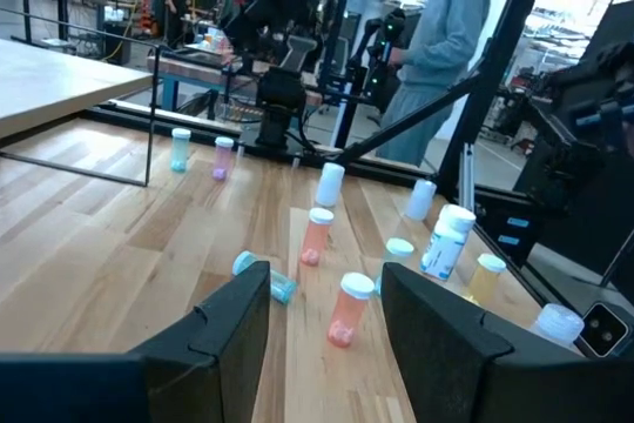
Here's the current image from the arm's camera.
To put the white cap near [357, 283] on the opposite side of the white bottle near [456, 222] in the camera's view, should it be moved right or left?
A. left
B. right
B
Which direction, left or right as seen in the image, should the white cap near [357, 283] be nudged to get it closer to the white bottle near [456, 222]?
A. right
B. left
A
